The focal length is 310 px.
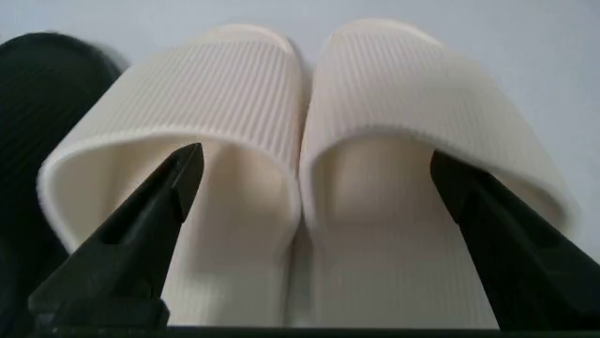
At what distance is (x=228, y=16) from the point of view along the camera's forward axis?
258 millimetres

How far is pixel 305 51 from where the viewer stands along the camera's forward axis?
0.24 meters
